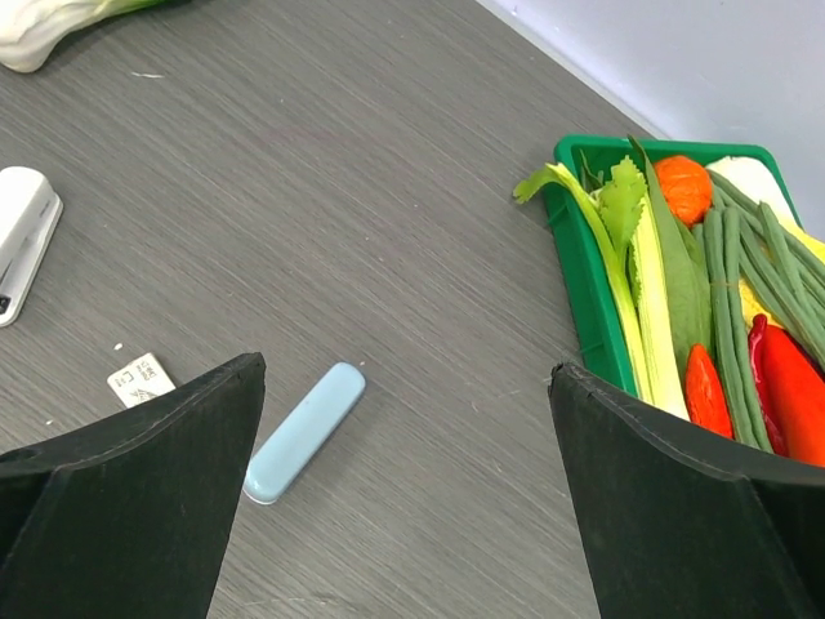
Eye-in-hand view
[request] Does the staples at (141, 381) lie closer than 11 cm to the tips of the claw?
A) Yes
B) No
[reply] B
